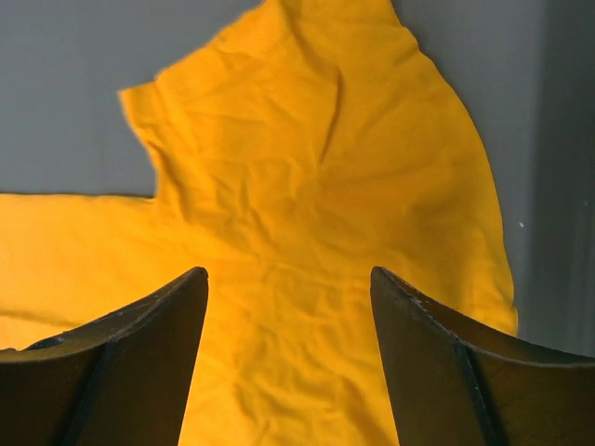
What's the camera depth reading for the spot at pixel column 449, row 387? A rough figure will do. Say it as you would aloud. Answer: seven centimetres
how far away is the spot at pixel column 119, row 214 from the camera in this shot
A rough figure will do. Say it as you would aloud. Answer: twenty-three centimetres
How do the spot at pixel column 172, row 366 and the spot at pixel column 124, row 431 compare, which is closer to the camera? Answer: the spot at pixel column 124, row 431
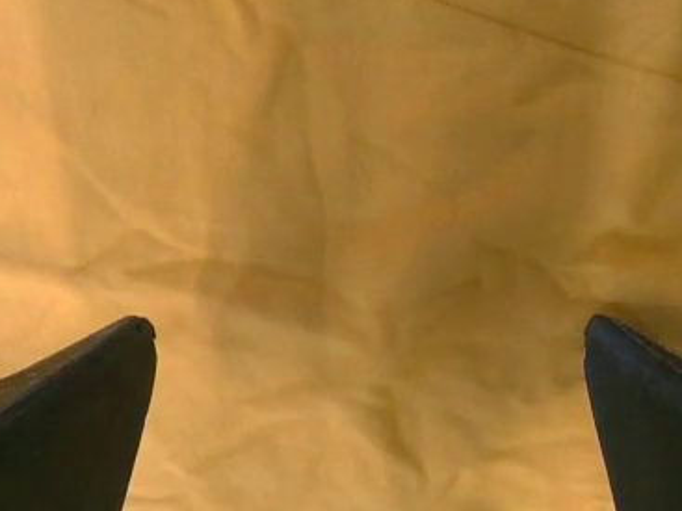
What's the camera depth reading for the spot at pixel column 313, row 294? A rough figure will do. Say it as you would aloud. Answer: sixteen centimetres
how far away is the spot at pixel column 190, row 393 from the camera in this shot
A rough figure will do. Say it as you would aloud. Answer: eighteen centimetres
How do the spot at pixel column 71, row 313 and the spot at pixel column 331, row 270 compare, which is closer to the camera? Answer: the spot at pixel column 331, row 270
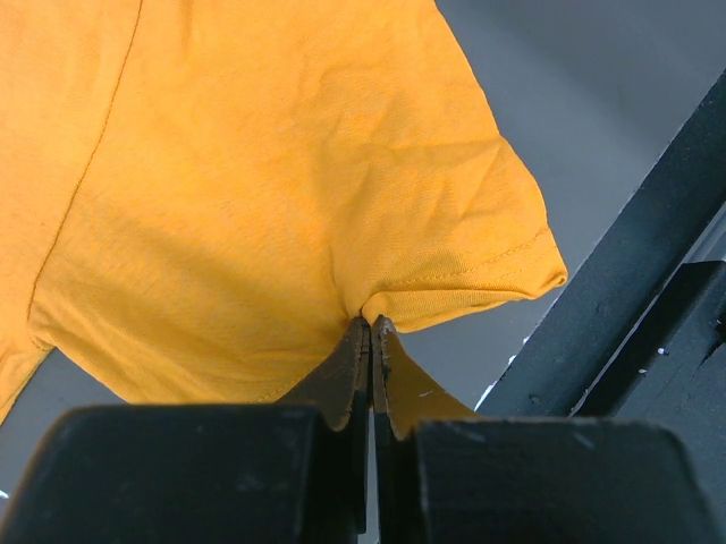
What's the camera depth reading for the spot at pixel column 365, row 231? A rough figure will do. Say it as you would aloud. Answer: fourteen centimetres
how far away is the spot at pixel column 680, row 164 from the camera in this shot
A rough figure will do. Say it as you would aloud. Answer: seventeen centimetres
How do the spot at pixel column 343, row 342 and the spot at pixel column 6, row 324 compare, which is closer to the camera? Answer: the spot at pixel column 343, row 342
